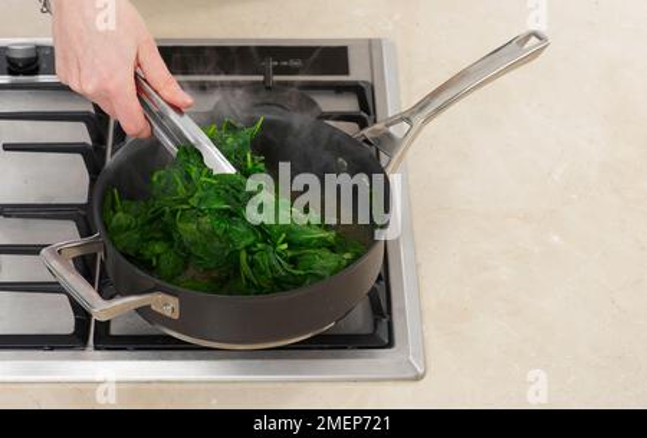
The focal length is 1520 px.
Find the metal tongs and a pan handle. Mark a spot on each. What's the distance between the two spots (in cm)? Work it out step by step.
Metal tongs: pixel (179, 128), depth ≈ 137.7 cm
Pan handle: pixel (452, 95), depth ≈ 144.4 cm
Gap in the image plane ≈ 25.6 cm
Depth gap = 144.4 - 137.7 = 6.7 cm
Total distance = √(gap in the image plane² + depth gap²) = √(25.6² + 6.7²) = 26.5 cm
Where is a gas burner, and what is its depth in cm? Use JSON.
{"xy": [265, 101], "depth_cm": 154.6}
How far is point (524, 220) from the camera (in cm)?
150.8
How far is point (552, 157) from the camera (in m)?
1.57
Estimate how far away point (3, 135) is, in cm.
156.7
